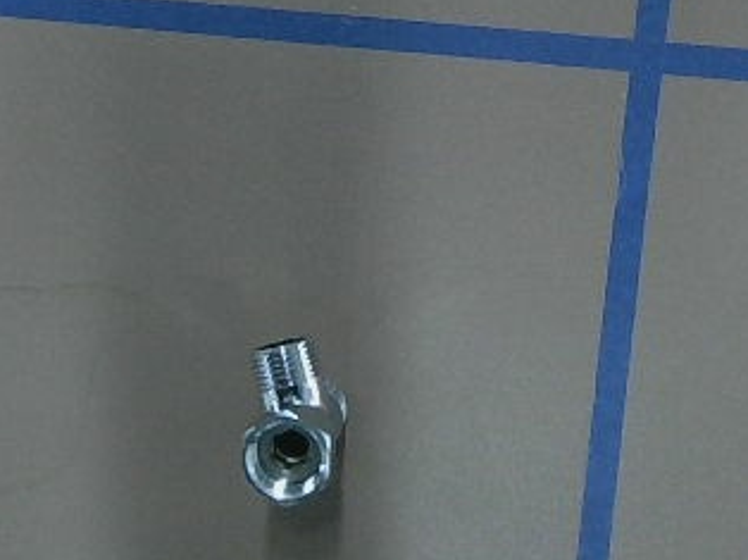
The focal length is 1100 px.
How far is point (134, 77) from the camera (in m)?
0.356
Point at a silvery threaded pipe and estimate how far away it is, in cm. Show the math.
Pixel: (294, 444)
Edges: (285, 506), (306, 338)
Span in the image = sqrt((306 - 285)^2 + (506 - 338)^2) = 169 px
Real span ≈ 4.8 cm
Distance = focal length * real span / span in the image = 1100 * 4.8 / 169 = 31.2 cm
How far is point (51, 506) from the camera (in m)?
0.366
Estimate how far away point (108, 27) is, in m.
0.356
